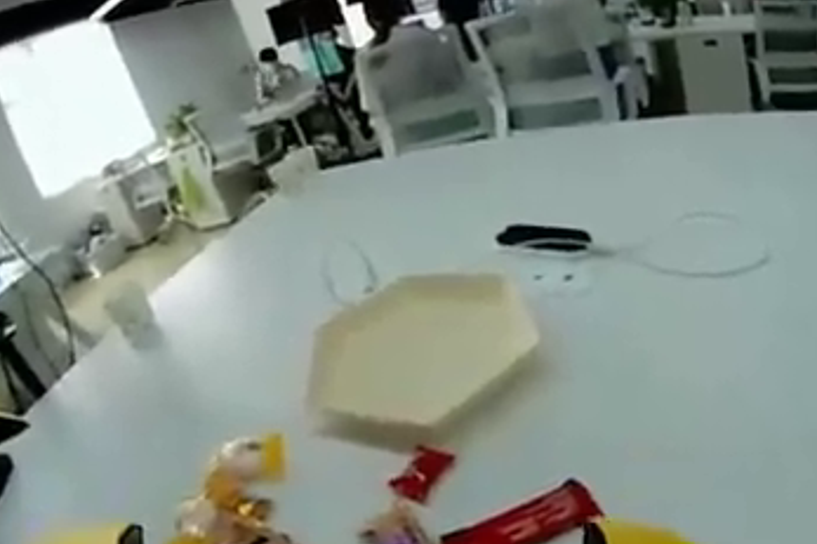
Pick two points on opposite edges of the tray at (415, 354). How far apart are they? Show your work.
Real size ≈ 21.5 cm
Opposite edges: (328, 429), (503, 275)
Apparent size = √((503 - 328)² + (429 - 275)²) = 233 px
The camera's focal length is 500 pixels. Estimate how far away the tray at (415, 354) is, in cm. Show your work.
Depth = focal length · real size / apparent size = 500 · 21.5 / 233 = 46.1 cm
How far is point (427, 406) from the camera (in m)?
0.380
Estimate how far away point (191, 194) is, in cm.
388.1
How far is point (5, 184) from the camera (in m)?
3.699
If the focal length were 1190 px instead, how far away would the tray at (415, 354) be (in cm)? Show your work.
Depth = focal length · real size / apparent size = 1190 · 21.5 / 233 = 109.8 cm
